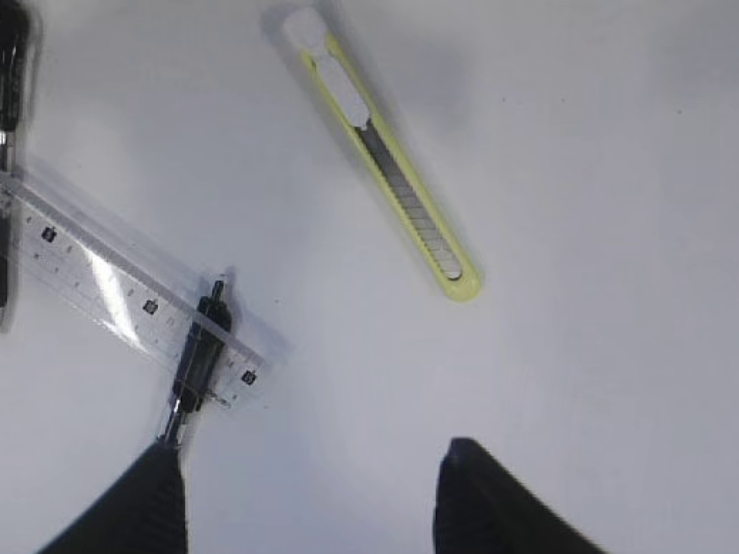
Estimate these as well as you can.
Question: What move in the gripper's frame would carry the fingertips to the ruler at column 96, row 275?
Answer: left by 3.2 inches, down by 1.2 inches, forward by 6.7 inches

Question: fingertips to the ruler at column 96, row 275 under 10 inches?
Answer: yes

